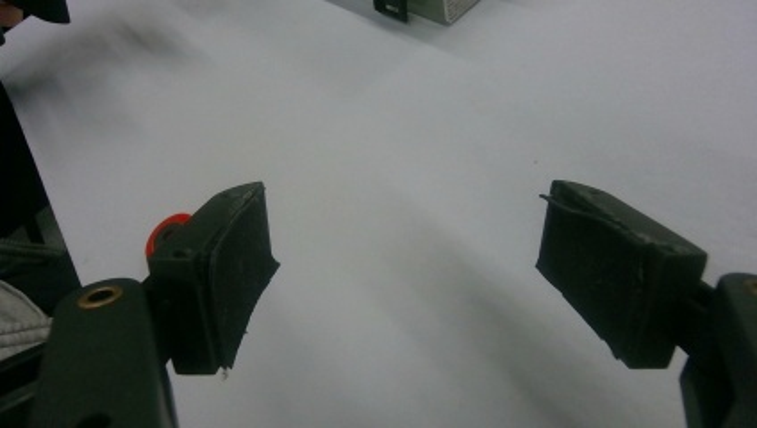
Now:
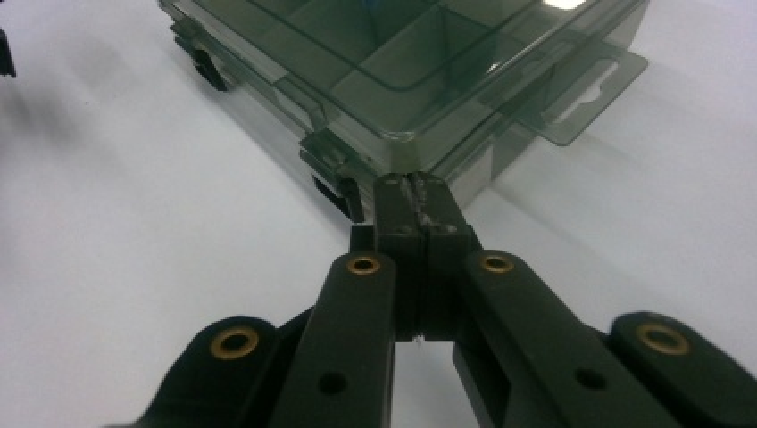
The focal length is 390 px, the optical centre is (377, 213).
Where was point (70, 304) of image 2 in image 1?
[212, 100]
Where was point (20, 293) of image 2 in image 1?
[175, 103]
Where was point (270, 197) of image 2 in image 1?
[342, 27]
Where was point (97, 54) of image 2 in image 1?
out of view
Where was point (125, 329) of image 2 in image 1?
[253, 102]
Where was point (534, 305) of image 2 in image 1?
on the gripper
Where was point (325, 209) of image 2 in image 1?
[380, 25]
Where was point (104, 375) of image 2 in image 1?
[244, 123]
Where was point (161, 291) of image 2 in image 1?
[274, 82]
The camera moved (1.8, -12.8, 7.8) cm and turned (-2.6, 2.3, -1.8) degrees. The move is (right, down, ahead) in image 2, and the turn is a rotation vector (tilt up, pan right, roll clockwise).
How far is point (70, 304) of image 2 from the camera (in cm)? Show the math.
In image 1: (212, 100)
Lens distortion: small
Without the rotation = (212, 100) rotated by (2.6, -2.3, 1.8) degrees = (195, 73)
Shift in y = 73 - 304 = -231 px
Pixels from centre = 73 - 213 = -140 px
Depth = (focal length · move down - pixels from centre · move ahead) / shift = (390 · (-12.8) - (-140) · 7.8) / (-231) = (-4992 - (-1092)) / (-231) = -3900 / (-231) = 16.9 cm
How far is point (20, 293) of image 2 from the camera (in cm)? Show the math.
In image 1: (175, 103)
Lens distortion: small
Without the rotation = (175, 103) rotated by (2.6, -2.3, 1.8) degrees = (156, 74)
Shift in y = 74 - 293 = -219 px
Pixels from centre = 74 - 213 = -139 px
Depth = (focal length · move down - pixels from centre · move ahead) / shift = (390 · (-12.8) - (-139) · 7.8) / (-219) = (-4992 - (-1084.2)) / (-219) = -3907.8 / (-219) = 17.8 cm
